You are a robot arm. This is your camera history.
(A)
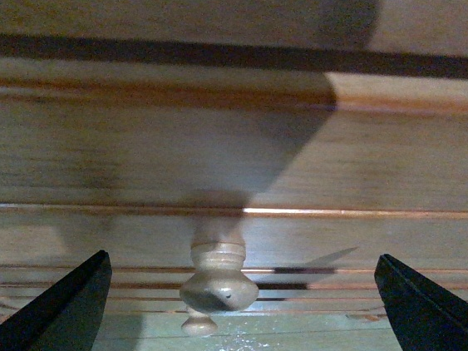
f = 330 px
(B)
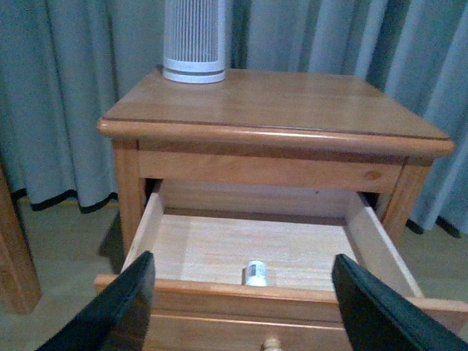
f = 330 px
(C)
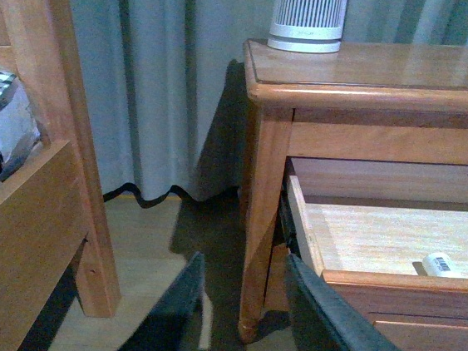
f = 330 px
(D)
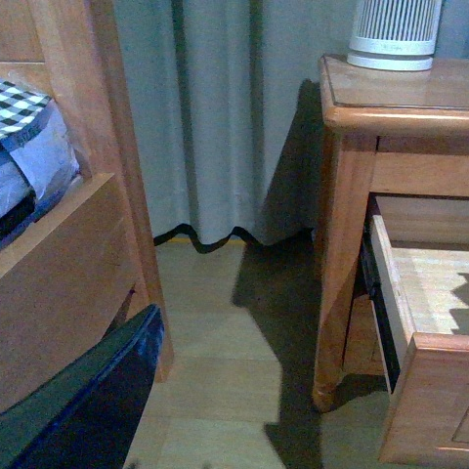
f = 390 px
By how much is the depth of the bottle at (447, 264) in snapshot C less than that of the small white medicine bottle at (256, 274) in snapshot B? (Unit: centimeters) 9.6 centimetres
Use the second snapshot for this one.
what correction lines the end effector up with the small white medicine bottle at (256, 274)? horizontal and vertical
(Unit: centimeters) 4.9 centimetres right, 23.8 centimetres down
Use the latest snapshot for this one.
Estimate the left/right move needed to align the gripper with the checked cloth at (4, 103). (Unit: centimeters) 27.9 centimetres left
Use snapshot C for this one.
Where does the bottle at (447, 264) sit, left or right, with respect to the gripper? right
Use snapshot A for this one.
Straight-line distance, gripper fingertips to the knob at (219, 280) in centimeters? 1.1 centimetres
